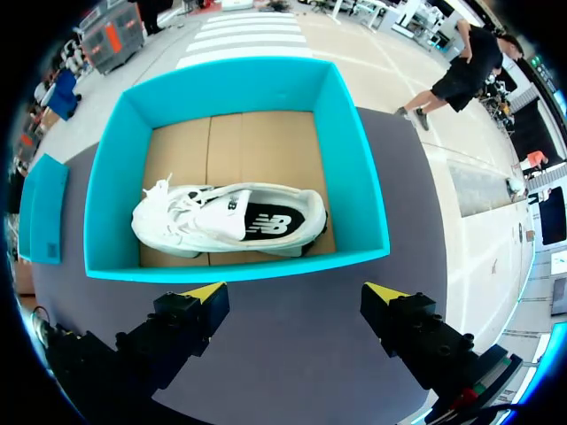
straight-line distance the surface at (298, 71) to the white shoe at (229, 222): 26cm
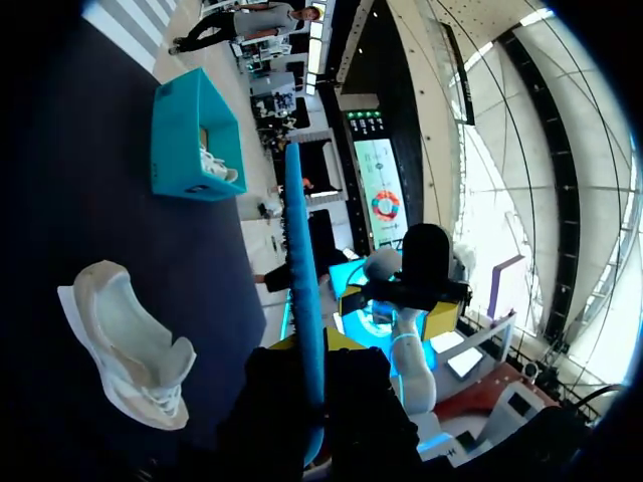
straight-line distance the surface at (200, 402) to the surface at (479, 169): 687cm
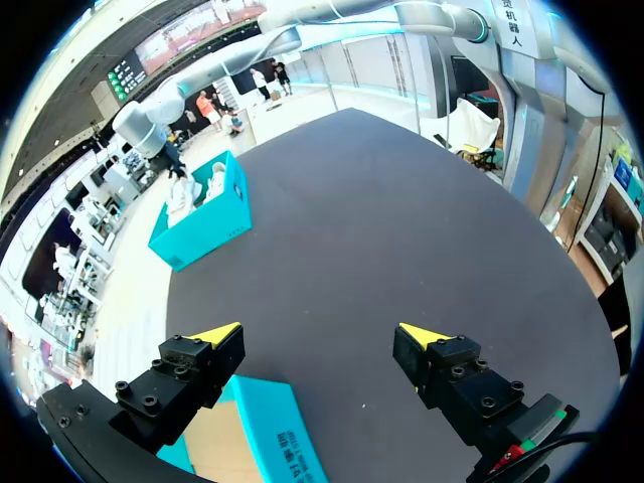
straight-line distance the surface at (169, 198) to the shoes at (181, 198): 6cm
